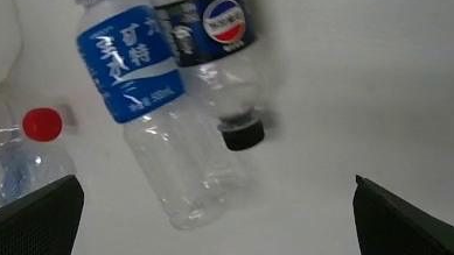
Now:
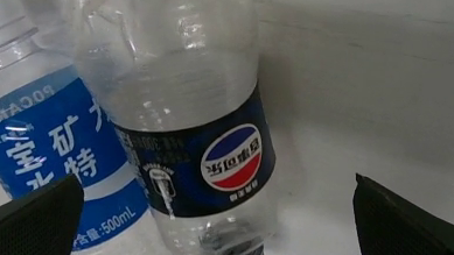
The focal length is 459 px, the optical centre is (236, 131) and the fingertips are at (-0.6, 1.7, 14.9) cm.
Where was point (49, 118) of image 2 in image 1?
[121, 23]
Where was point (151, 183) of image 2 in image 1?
[179, 43]
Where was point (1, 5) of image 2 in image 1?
out of view
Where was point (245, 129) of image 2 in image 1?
[229, 2]
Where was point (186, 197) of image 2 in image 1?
[199, 47]
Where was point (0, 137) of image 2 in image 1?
[93, 36]
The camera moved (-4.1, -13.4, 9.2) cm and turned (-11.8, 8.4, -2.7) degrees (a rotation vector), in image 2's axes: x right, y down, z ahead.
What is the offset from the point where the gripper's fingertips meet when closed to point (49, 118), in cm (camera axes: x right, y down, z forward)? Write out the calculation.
Match in image 1: (121, 23)
Lens distortion: small
Corrected for the turn = (121, 23) rotated by (11.8, -8.4, 2.7) degrees = (42, -100)
Shift in y = -100 - 118 = -218 px
Pixels from centre = -100 - 131 = -231 px
Depth = (focal length * move down - pixels from centre * move ahead) / shift = (459 * (-13.4) - (-231) * 9.2) / (-218) = (-6150.6 - (-2125.2)) / (-218) = -4025.4 / (-218) = 18.5 cm
Right of the camera = (x - centre x) * depth / focal length = (49 - 236) * 18.5 / 459 = -7.5 cm
Down from the camera = (y - centre y) * depth / focal length = (118 - 131) * 18.5 / 459 = -0.5 cm
From the fingertips = (right, down, depth) - fingertips = (-7.5, -0.5, 18.5) - (-0.6, 1.7, 14.9) = (-6.9, -2.2, 3.6) cm
If I closed now, would that point be between the fingertips? no
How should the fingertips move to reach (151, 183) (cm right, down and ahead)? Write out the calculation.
Match in image 1: (179, 43)
Lens distortion: small
Corrected for the turn = (179, 43) rotated by (11.8, -8.4, 2.7) degrees = (110, -70)
Shift in y = -70 - 183 = -253 px
Pixels from centre = -70 - 131 = -201 px
Depth = (focal length * move down - pixels from centre * move ahead) / shift = (459 * (-13.4) - (-201) * 9.2) / (-253) = (-6150.6 - (-1849.2)) / (-253) = -4301.4 / (-253) = 17.0 cm
Right of the camera = (x - centre x) * depth / focal length = (151 - 236) * 17.0 / 459 = -3.1 cm
Down from the camera = (y - centre y) * depth / focal length = (183 - 131) * 17.0 / 459 = 1.9 cm
From the fingertips = (right, down, depth) - fingertips = (-3.1, 1.9, 17.0) - (-0.6, 1.7, 14.9) = (-2.5, 0.2, 2.1) cm
If I closed now, would that point be between the fingertips? maybe
